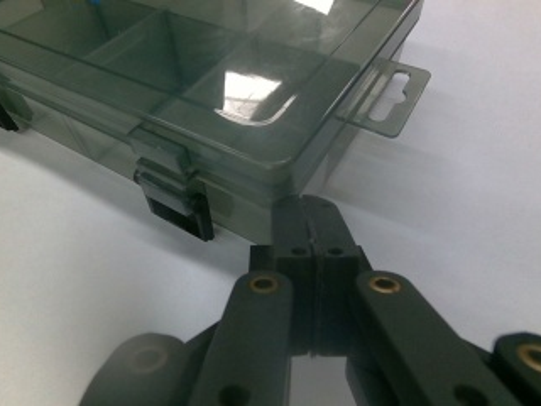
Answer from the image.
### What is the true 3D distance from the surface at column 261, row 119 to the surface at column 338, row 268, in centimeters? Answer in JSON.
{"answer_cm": 5.4}

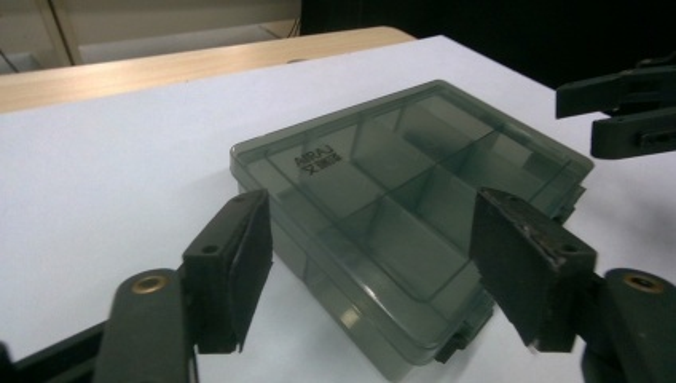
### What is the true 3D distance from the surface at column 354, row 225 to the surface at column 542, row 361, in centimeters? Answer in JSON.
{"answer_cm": 12.0}

